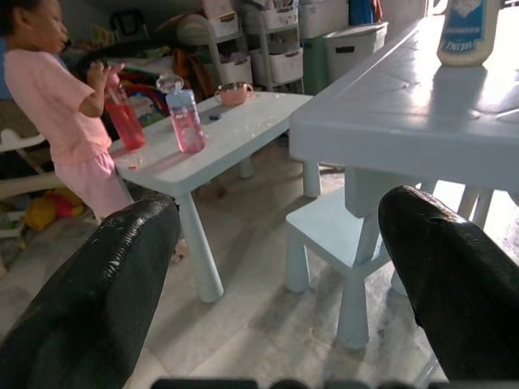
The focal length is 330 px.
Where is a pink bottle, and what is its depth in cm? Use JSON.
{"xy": [185, 119], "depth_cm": 94.4}
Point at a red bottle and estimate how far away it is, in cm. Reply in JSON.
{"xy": [126, 121], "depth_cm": 107.0}
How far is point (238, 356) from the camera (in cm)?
92.2
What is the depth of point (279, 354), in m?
0.906
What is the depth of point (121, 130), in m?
1.079
